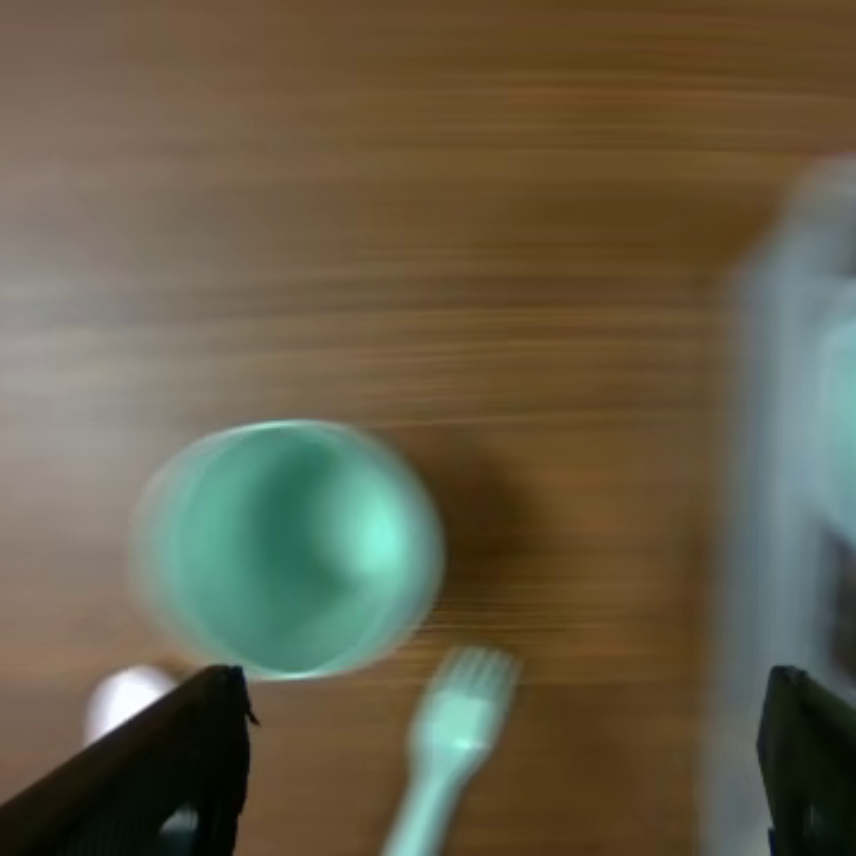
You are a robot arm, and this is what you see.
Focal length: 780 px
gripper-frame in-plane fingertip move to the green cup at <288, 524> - Left by 7.6 cm, down by 7.6 cm
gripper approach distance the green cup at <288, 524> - 15.6 cm
